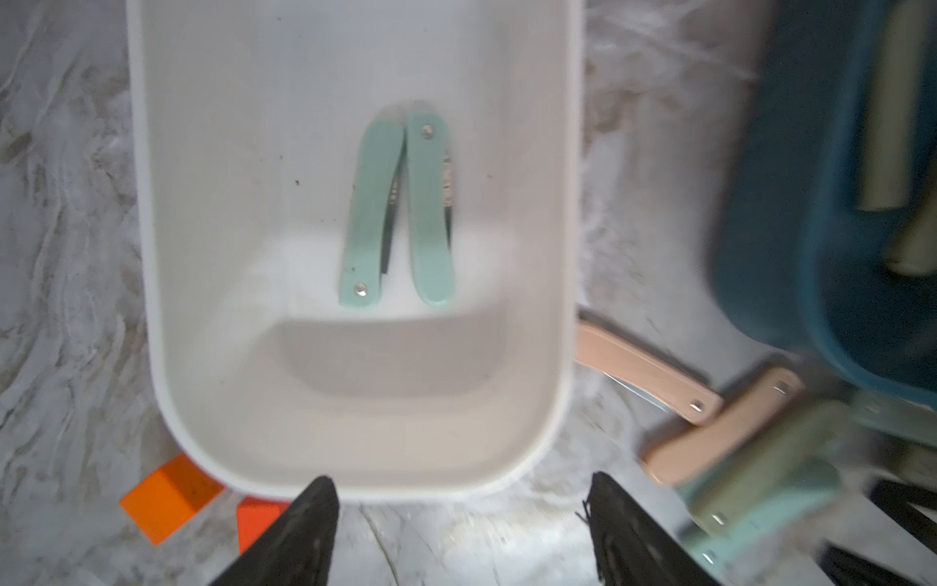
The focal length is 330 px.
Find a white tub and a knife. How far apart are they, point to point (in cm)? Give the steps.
White tub: pixel (411, 399), depth ~ 19.3 cm
Knife: pixel (639, 371), depth ~ 18.2 cm
Offset across the image ~ 12.9 cm
Depth offset = 19.3 - 18.2 = 1.1 cm
Straight-line distance = sqrt(offset across the image**2 + depth offset**2) = sqrt(12.9**2 + 1.1**2) = 12.9 cm
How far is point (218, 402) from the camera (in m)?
0.141
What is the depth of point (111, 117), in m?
0.182
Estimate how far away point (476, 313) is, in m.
0.190
